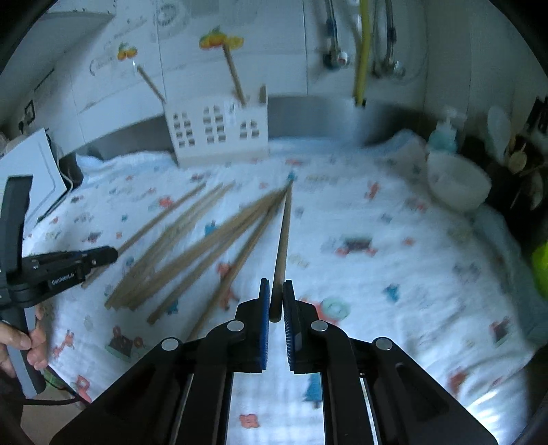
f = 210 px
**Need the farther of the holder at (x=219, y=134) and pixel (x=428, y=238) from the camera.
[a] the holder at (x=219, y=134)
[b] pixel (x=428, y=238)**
a

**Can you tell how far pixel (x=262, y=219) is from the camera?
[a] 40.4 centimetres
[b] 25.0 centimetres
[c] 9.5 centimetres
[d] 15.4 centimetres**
b

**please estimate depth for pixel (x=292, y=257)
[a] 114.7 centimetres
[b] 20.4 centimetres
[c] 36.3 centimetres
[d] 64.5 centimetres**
b

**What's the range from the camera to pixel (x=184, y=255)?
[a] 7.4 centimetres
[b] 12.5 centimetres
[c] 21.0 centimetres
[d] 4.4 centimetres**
c

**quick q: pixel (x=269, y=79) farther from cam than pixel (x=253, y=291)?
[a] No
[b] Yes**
b

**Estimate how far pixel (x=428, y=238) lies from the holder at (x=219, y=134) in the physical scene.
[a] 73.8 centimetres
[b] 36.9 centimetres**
b

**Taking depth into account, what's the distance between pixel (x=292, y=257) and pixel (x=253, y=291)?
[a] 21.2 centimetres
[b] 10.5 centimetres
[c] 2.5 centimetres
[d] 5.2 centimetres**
d

